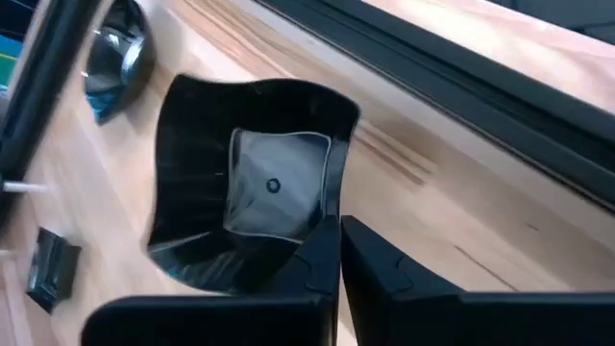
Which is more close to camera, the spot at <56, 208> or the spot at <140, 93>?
the spot at <140, 93>

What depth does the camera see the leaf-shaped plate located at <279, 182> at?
I can't spot any leaf-shaped plate.

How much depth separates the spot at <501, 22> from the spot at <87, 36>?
21.6 cm

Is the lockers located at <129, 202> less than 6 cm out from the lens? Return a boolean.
I can't find the lockers in this picture.

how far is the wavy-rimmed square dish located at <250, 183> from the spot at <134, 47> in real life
16.5 cm

